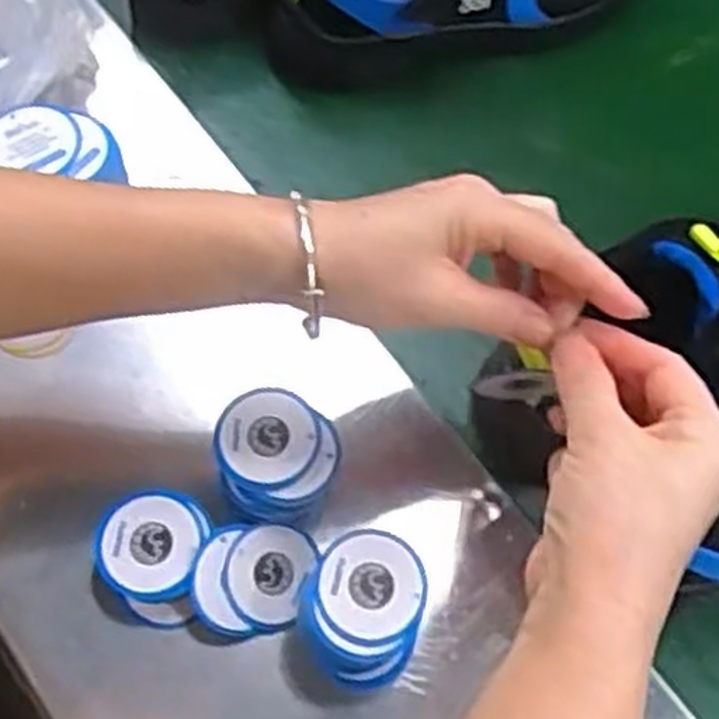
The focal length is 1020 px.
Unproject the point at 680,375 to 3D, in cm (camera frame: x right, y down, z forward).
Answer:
(12.4, 0.6, 39.7)

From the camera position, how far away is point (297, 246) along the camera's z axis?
0.395 m

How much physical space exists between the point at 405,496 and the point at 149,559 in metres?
0.139

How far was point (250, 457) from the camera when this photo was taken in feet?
1.553

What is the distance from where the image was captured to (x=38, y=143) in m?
0.500

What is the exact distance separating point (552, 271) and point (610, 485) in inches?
3.65

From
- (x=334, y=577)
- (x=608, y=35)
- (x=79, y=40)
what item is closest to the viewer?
(x=334, y=577)

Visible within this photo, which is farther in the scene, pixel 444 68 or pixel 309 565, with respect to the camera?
pixel 444 68

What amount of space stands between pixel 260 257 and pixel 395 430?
7.00 inches

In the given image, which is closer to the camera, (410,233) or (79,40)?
(410,233)

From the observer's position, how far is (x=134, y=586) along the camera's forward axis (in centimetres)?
46.9

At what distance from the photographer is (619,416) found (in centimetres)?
38.2

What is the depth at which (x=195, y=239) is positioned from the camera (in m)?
0.394

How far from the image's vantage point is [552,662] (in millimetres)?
344

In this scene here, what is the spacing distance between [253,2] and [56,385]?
260 mm

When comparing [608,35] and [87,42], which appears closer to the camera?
[87,42]

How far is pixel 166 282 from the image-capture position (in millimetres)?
402

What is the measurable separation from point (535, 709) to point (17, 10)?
0.431 metres

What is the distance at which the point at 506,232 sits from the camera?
39.5 centimetres

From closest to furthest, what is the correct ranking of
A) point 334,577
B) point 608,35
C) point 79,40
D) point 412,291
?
point 412,291, point 334,577, point 79,40, point 608,35

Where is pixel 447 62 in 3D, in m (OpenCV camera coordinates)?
(0.056, -0.188, 0.634)

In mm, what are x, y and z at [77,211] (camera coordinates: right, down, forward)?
(-111, -59, 397)

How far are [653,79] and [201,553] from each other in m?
0.426
